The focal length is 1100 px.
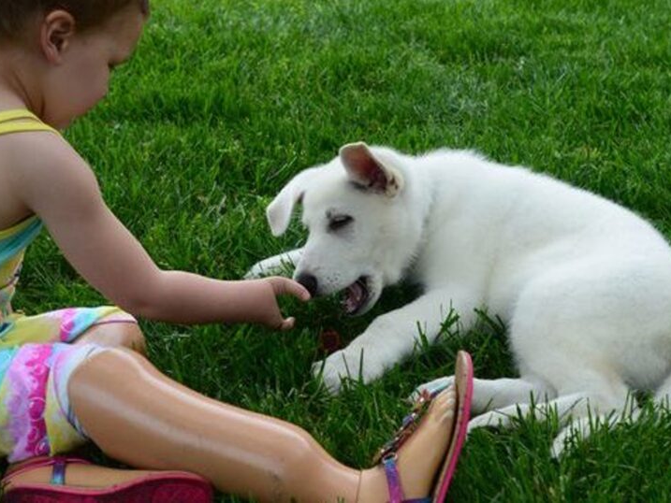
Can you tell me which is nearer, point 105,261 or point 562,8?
point 105,261

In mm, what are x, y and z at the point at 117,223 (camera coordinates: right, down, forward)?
(-513, -65, 2610)

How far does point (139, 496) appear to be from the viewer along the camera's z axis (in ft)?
7.66

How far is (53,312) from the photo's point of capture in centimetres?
298

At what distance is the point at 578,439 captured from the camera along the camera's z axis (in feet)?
8.50

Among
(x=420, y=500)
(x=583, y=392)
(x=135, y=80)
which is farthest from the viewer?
(x=135, y=80)

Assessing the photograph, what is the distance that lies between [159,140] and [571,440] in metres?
2.59

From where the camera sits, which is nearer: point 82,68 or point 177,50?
point 82,68

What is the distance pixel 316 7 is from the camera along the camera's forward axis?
696 centimetres

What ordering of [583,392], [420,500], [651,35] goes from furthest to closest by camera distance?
[651,35]
[583,392]
[420,500]

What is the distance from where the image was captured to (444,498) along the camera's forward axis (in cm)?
248

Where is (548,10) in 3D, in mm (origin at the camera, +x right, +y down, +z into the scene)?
(1396, -1577, 7164)

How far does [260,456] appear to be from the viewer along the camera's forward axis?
238 cm

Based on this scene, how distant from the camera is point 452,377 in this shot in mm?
2976

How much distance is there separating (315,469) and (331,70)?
349cm

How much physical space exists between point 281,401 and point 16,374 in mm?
726

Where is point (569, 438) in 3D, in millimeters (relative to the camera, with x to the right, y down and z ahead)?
(558, 445, 2609)

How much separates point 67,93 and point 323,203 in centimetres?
115

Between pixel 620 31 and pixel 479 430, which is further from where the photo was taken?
pixel 620 31

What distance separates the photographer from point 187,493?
234cm

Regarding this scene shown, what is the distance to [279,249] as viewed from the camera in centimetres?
397

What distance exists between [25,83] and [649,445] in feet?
5.55

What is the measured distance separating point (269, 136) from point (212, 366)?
1.95 metres
